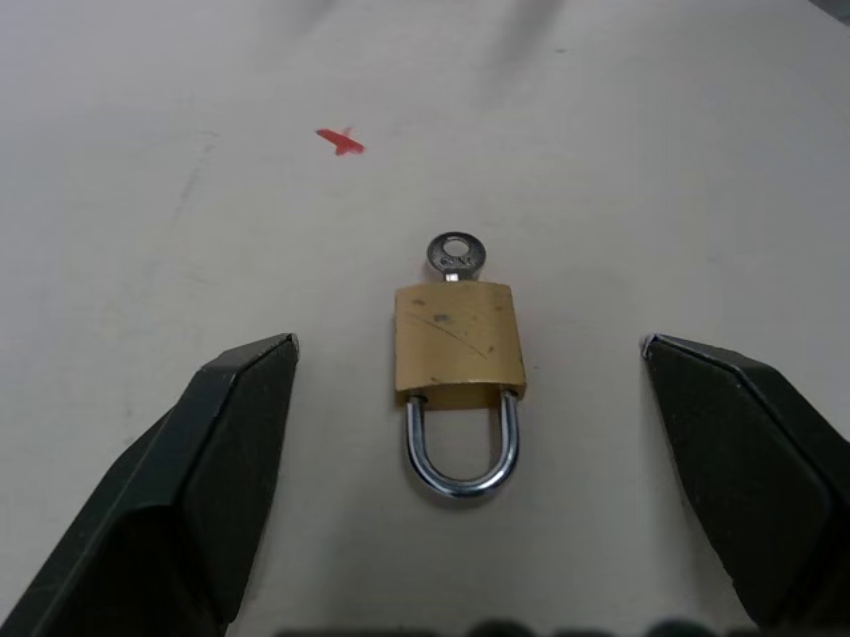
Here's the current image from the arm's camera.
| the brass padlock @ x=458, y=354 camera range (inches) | 3.6 |
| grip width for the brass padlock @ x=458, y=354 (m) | 0.022 |
